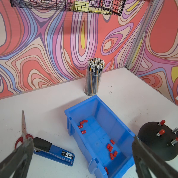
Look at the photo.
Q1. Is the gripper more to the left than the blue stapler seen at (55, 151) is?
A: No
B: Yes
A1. A

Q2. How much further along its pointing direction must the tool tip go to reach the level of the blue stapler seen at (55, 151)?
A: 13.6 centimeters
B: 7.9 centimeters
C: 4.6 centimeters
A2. A

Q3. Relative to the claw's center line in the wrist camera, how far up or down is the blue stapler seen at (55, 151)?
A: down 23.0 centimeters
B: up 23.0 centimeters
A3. A

